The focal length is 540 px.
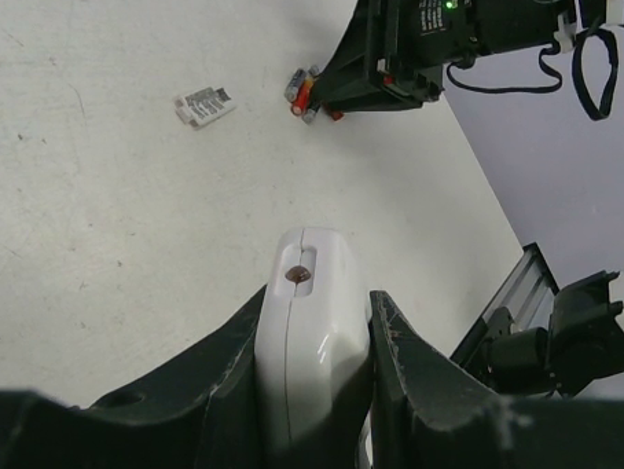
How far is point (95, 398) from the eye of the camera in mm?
257

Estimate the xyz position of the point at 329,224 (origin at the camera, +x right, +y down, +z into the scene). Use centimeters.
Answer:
(1.5, -0.8, 44.1)

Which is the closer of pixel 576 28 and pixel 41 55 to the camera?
pixel 41 55

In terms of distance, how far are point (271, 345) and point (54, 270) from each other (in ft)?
0.68

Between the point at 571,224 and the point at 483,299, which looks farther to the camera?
the point at 571,224

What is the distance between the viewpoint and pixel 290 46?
1.649ft

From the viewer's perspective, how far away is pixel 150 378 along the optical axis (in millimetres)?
87

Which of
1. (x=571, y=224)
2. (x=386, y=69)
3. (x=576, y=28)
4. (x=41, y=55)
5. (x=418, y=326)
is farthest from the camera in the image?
(x=571, y=224)

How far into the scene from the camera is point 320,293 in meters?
0.10

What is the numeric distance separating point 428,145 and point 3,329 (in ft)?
1.68

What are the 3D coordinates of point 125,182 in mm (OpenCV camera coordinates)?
(-106, -30, 315)

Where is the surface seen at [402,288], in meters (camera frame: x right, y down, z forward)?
(0.082, 0.048, 0.485)

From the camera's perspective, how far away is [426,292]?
51.5cm

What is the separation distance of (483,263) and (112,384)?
48.1 centimetres

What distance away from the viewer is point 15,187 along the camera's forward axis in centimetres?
26.8

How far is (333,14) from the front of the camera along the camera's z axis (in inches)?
23.29

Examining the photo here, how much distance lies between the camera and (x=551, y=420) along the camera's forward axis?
0.03m

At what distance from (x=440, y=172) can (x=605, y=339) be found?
0.909 ft

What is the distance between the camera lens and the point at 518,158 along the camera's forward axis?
29.71 inches

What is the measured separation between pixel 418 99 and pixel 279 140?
11.8cm

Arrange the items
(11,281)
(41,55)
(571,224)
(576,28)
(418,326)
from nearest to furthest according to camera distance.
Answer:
(11,281) < (41,55) < (576,28) < (418,326) < (571,224)

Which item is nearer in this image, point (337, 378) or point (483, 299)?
point (337, 378)

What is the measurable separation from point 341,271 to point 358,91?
351 millimetres
